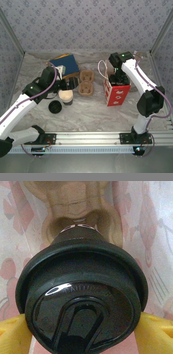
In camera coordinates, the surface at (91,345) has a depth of 3.6 inches.
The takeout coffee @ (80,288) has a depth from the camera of 2.8 inches.
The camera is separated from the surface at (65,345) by 3.5 inches.
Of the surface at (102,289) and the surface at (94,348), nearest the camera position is the surface at (102,289).
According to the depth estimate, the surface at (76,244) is 3.1 inches from the camera.
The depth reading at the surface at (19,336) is 2.9 inches.
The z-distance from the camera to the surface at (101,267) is 2.9 inches.
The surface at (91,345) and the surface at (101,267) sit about 2.1 inches from each other.
